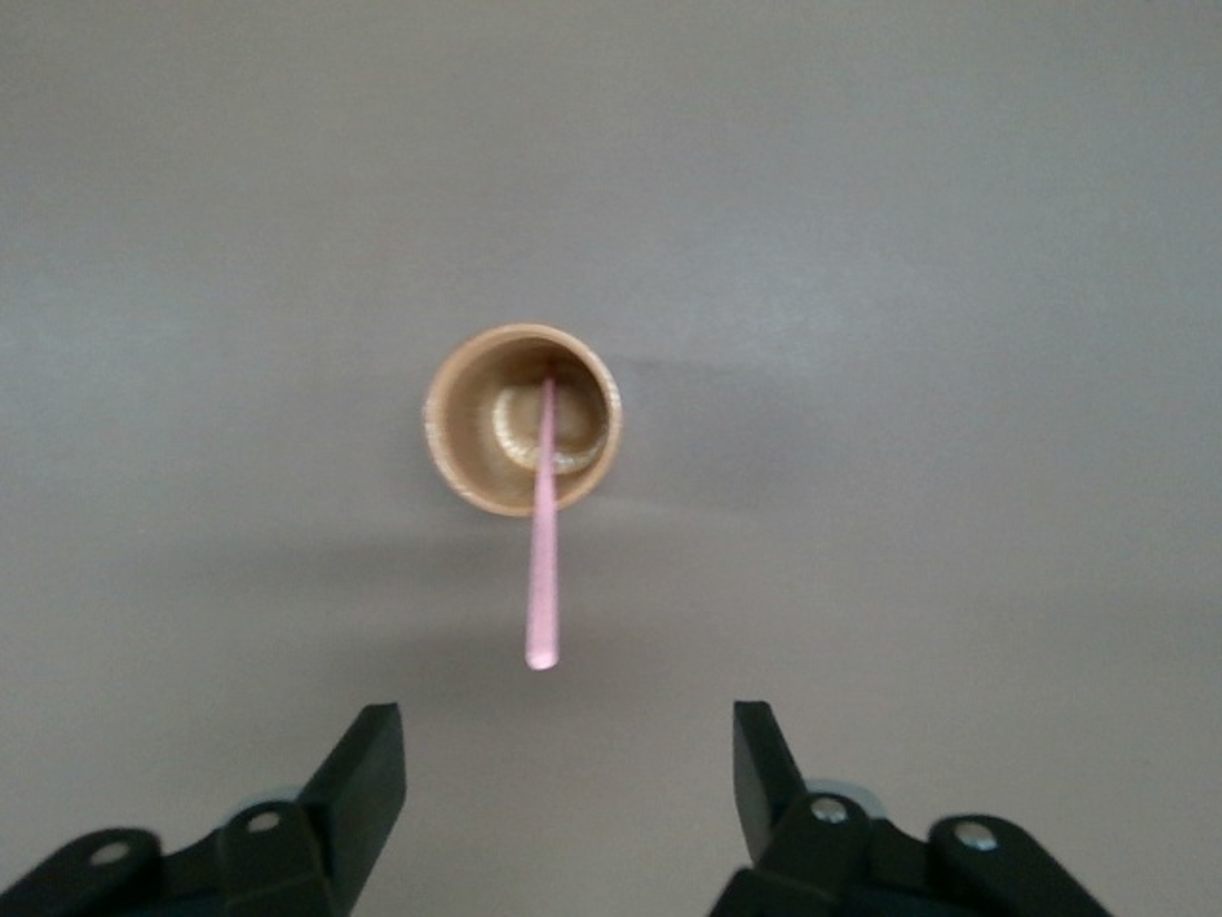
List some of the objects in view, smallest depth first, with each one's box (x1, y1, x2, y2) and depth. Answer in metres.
1. pink spoon: [525, 374, 559, 671], 0.242 m
2. beige cup: [424, 325, 622, 516], 0.413 m

